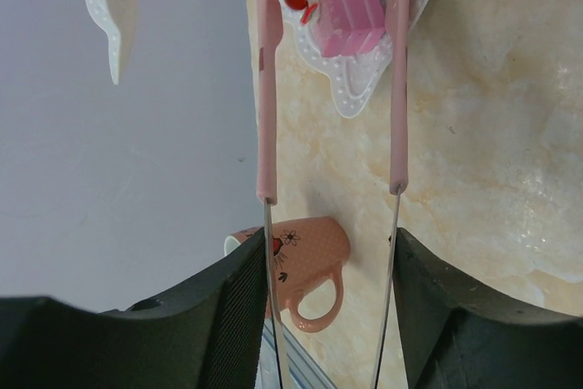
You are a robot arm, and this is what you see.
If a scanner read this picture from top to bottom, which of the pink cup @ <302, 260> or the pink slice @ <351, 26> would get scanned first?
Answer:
the pink slice
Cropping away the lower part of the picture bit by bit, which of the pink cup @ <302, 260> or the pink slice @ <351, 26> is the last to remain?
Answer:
the pink slice
